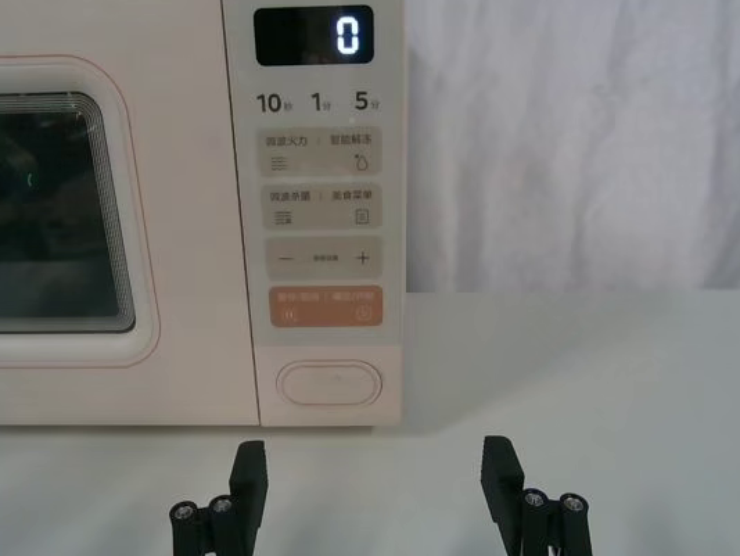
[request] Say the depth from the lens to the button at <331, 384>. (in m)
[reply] Around 0.298 meters
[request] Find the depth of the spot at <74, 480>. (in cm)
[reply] Around 28.4 centimeters
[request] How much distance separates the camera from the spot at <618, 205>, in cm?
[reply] Around 58.0 centimeters
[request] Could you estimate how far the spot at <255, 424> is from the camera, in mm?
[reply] Around 308 millimeters
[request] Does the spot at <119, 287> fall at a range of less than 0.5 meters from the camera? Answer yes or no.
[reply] Yes
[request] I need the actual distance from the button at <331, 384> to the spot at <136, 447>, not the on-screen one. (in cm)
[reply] Around 12.2 centimeters
